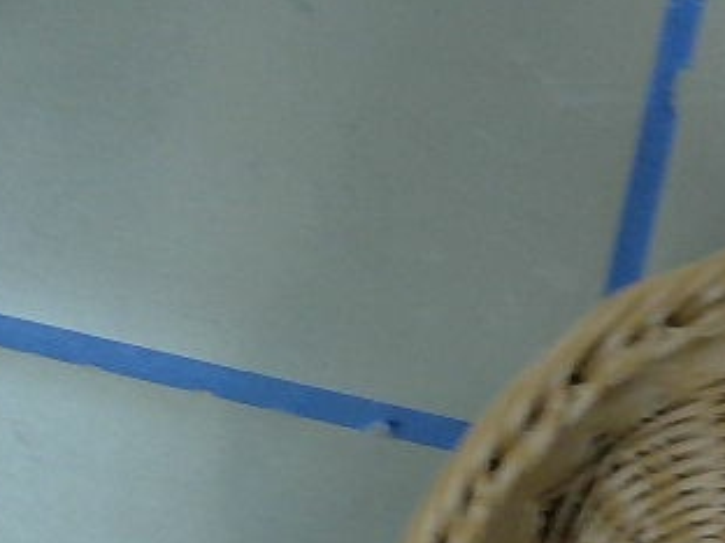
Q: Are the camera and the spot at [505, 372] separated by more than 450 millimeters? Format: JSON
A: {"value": false}
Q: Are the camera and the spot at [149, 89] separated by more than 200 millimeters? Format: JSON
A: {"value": true}
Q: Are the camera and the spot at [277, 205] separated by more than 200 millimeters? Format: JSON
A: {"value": true}
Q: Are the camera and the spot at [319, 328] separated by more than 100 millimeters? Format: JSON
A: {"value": true}
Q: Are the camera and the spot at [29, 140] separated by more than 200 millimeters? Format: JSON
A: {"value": true}
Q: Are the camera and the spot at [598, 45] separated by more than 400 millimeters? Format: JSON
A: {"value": false}
